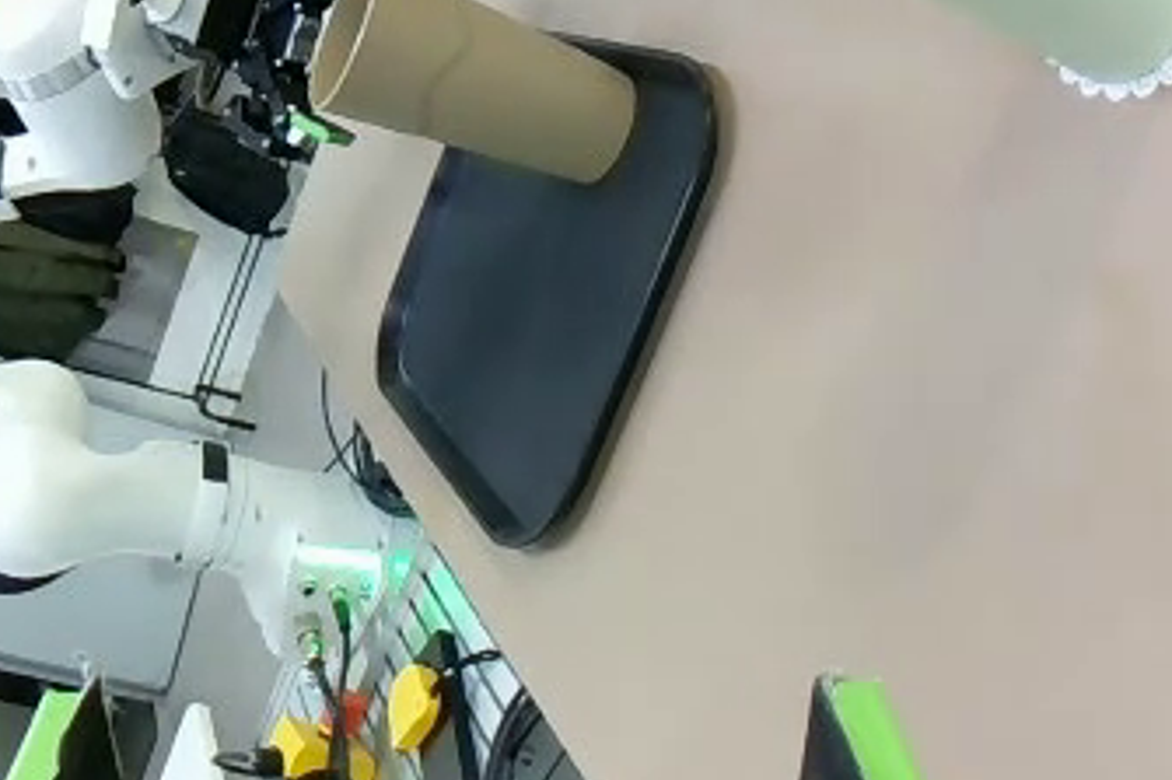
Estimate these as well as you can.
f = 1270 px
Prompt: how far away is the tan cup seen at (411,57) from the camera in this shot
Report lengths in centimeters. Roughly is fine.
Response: 60 cm

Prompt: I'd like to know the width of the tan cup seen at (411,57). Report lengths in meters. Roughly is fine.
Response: 0.07 m

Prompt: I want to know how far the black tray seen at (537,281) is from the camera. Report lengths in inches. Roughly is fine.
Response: 28 in

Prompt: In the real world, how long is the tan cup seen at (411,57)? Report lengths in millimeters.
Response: 167 mm

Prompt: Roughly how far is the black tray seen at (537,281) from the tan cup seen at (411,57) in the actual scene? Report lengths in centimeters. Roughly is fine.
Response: 17 cm

